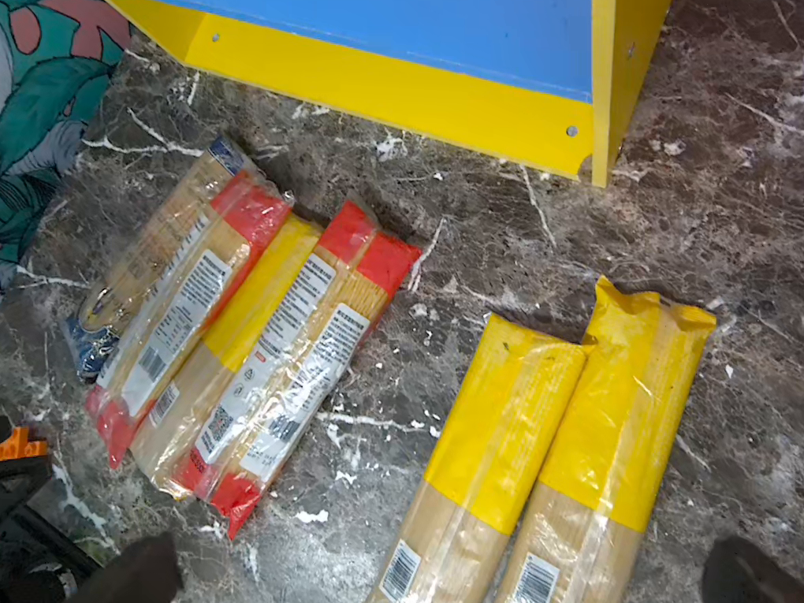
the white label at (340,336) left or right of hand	left
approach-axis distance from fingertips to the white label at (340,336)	32.4 centimeters
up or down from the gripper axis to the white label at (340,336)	down
